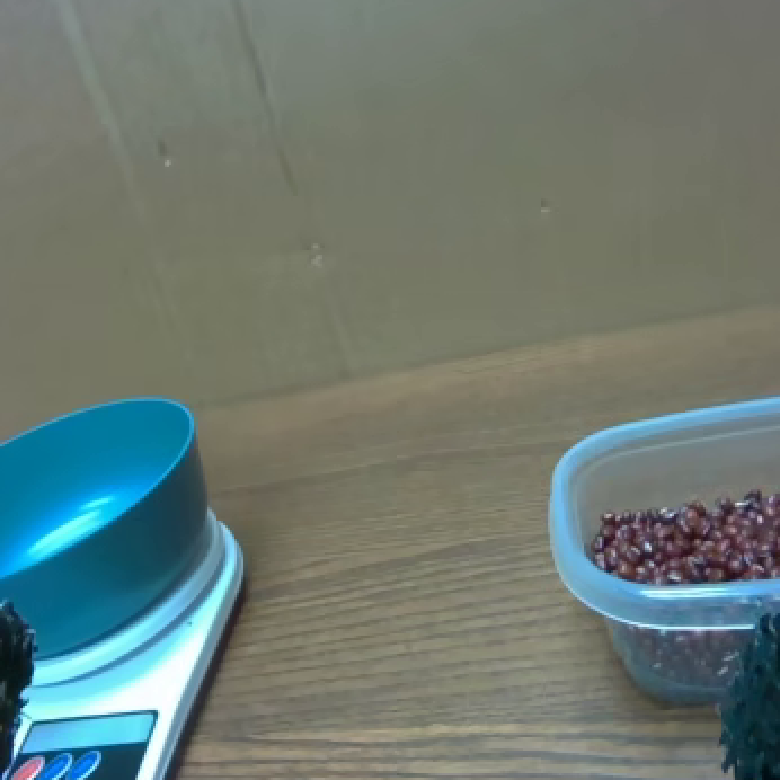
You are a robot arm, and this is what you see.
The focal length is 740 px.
Self-check: in my camera frame, up or down to aim at the white scale seen at (113, 693)?
down
quick check: the blue bowl seen at (23, 512) left or right of the tool tip
left
400 mm forward along the gripper axis — would that still leave it short of the white scale seen at (113, 693)? Write 1 for yes and 0 for no.
0
Would the gripper have to move left or right to meet the white scale seen at (113, 693)?
left
how far ahead of the gripper tips is the blue bowl seen at (23, 512) along its axis
294 mm
